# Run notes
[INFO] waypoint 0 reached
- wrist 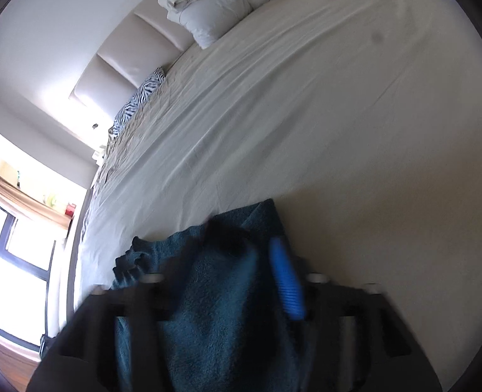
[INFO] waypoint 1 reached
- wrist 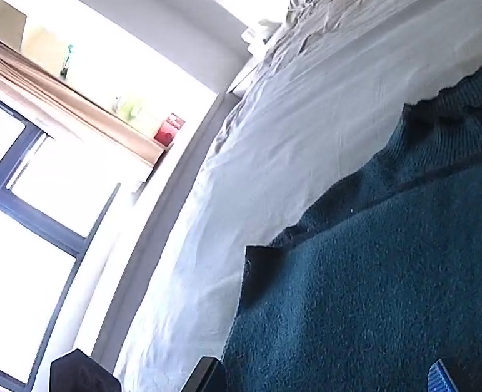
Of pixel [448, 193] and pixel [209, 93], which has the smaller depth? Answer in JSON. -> {"value": "pixel [448, 193]"}
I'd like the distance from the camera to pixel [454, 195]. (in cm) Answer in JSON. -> {"value_cm": 23.4}
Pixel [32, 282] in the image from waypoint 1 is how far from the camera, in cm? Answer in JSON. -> {"value_cm": 275.0}
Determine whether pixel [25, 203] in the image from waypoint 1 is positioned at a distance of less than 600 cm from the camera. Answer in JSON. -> {"value": true}
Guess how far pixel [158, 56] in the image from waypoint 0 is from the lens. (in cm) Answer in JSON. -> {"value_cm": 121.6}
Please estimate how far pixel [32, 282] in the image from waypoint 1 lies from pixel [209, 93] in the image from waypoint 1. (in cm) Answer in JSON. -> {"value_cm": 195.4}
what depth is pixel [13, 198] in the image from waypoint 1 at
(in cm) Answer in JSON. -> {"value_cm": 281.8}
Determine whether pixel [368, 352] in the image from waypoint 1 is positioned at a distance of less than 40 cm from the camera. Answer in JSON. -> {"value": true}
